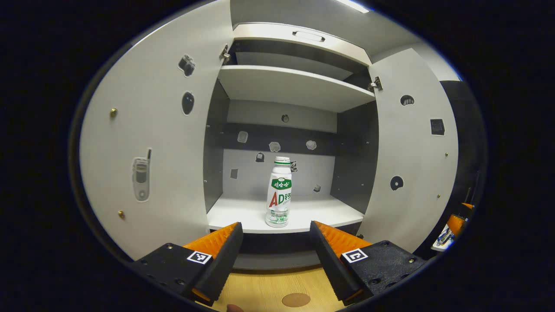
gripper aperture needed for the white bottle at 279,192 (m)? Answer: 0.053
